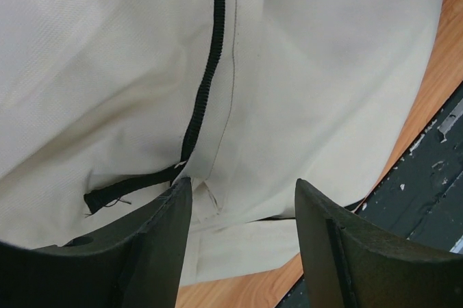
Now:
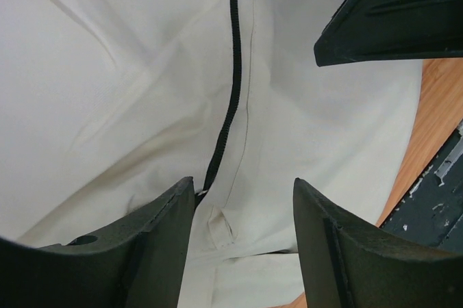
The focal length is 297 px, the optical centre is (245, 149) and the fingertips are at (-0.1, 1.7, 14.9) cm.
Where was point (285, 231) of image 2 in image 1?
[277, 197]
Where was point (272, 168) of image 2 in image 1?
[263, 127]
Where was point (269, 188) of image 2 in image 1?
[260, 151]
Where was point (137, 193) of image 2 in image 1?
[97, 166]
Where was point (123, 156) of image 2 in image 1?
[74, 121]
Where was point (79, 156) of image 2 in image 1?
[13, 120]
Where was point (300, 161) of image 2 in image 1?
[296, 118]
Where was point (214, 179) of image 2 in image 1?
[193, 148]
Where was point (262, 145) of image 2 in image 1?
[252, 99]
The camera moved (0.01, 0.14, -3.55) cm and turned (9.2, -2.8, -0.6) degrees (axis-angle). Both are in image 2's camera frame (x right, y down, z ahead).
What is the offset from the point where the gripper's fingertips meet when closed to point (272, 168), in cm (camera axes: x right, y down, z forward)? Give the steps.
Match in image 1: (263, 127)
Lens distortion: small
Without the rotation = (263, 127) rotated by (-9.2, 2.8, 0.6) degrees = (278, 175)
Parallax in y = 175 − 168 = 7 px, too small to triangulate
Estimated depth ≈ 21.6 cm
Right of the camera = (x − centre x) × depth / focal length = (272 − 245) × 21.6 / 297 = 2.0 cm
Down from the camera = (y − centre y) × depth / focal length = (168 − 149) × 21.6 / 297 = 1.4 cm
From the fingertips = (right, down, depth) − fingertips = (2.0, 1.4, 21.6) − (-0.1, 1.7, 14.9) = (2.1, -0.3, 6.7) cm
Between the fingers? no
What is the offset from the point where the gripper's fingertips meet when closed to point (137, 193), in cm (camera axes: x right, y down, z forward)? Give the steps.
Match in image 1: (97, 166)
Lens distortion: small
Without the rotation = (97, 166) rotated by (-9.2, 2.8, 0.6) degrees = (111, 212)
Parallax in x = 111 − 137 = -26 px
Pixels from centre = 111 − 245 = -134 px
Depth = (focal length × move right − pixels from centre × move ahead) / parallax = (297 × 0.01 − (-134) × (-3.55)) / (-26) = (2.97 − 475.7) / (-26) = -472.73 / (-26) = 18.2 cm
Right of the camera = (x − centre x) × depth / focal length = (137 − 245) × 18.2 / 297 = -6.6 cm
Down from the camera = (y − centre y) × depth / focal length = (193 − 149) × 18.2 / 297 = 2.7 cm
From the fingertips = (right, down, depth) − fingertips = (-6.6, 2.7, 18.2) − (-0.1, 1.7, 14.9) = (-6.5, 1.0, 3.3) cm
Between the fingers? no
